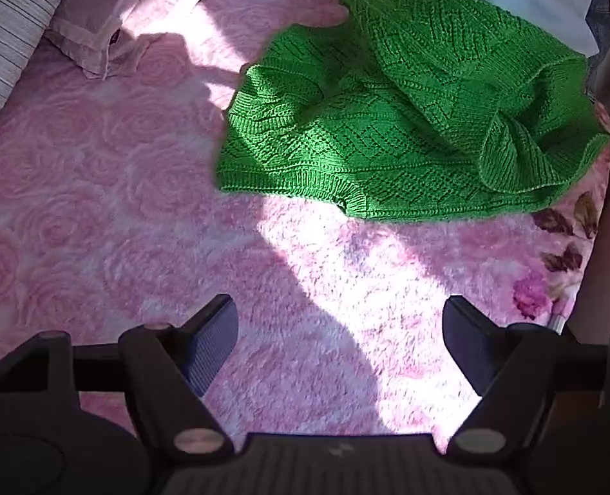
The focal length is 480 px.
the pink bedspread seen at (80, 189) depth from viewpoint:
58.4 cm
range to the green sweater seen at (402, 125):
66.4 cm
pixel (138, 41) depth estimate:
72.1 cm
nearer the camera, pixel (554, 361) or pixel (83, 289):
Pixel (554, 361)
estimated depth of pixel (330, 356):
50.4 cm
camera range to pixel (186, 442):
6.6 cm
